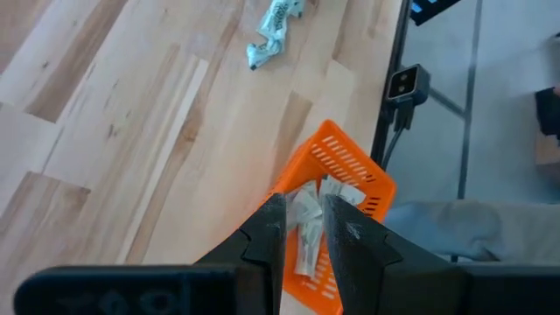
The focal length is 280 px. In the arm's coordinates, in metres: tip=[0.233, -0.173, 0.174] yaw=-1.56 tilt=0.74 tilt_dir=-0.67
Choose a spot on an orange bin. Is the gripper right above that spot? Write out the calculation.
Orange bin: at (329, 154)
Going straight down, the gripper lands at: (198, 215)
Gap right in the picture: about 0.129 m
Gap up in the picture: about 0.066 m
Picture right, in the arm's axes = (cos(yaw), sin(yaw)) = (cos(-1.56), sin(-1.56)) = (0.011, -1.000)
Picture up, in the arm's axes = (-sin(yaw), cos(yaw)) = (1.000, 0.011)
Move = gap right * picture right + gap up * picture up = 0.129 * (0.011, -1.000) + 0.066 * (1.000, 0.011) = (0.067, -0.128) m
Goal = tip + move = (0.233, -0.173) + (0.067, -0.128) = (0.300, -0.301) m
Distance to move = sqrt(0.067^2 + (-0.128)^2) = 0.144 m
Lined up (within 0.02 m)? 0.144 >= 0.02, so no
